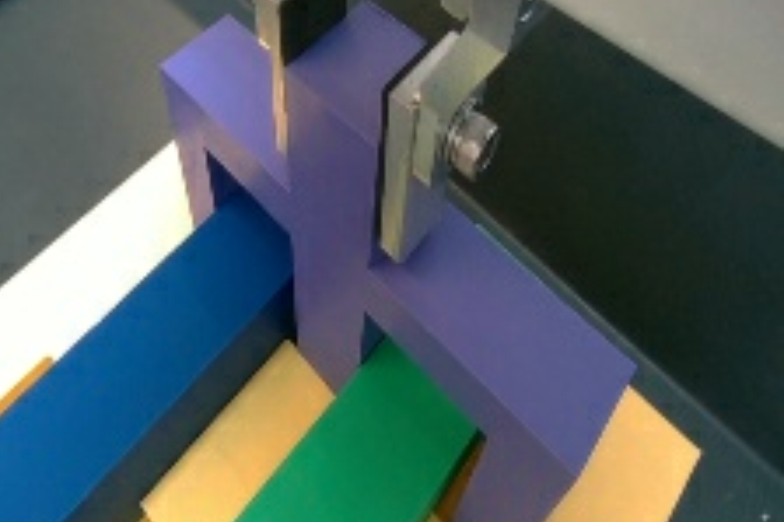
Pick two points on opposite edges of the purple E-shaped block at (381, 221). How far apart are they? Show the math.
True span ≈ 15.6 cm
Opposite edges: (223, 22), (580, 472)
Apparent span = √((580 − 223)² + (472 − 22)²) = 574 px
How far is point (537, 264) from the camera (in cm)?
29.3
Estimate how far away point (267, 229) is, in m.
0.203
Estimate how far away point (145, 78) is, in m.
0.355
